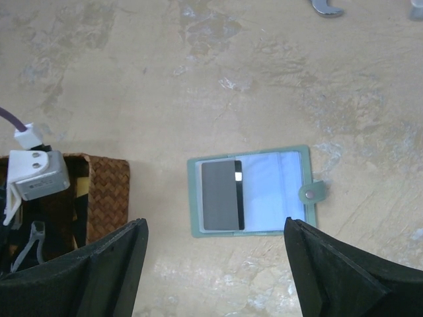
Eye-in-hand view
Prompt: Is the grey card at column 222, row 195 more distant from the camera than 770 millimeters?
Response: No

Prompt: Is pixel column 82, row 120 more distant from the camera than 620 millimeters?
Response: No

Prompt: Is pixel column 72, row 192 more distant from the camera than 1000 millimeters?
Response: No

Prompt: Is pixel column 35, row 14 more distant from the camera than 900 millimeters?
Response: No

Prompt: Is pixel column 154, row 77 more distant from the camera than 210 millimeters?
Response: Yes

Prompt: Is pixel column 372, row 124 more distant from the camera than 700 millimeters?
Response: No

